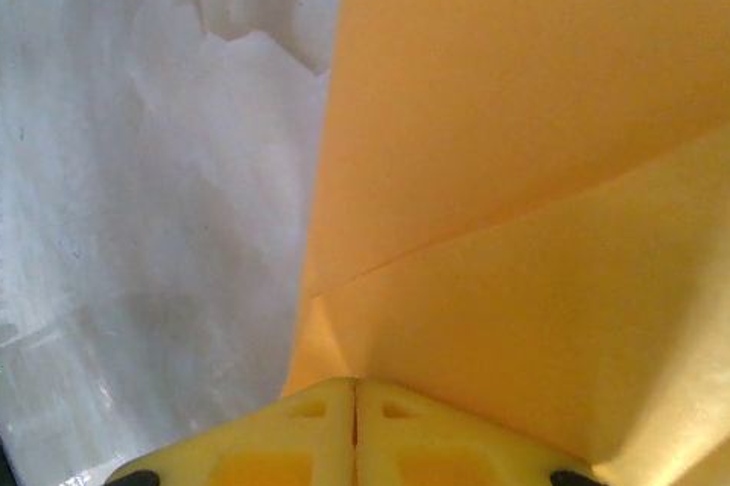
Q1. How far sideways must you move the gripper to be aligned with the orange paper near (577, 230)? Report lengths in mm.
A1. right by 24

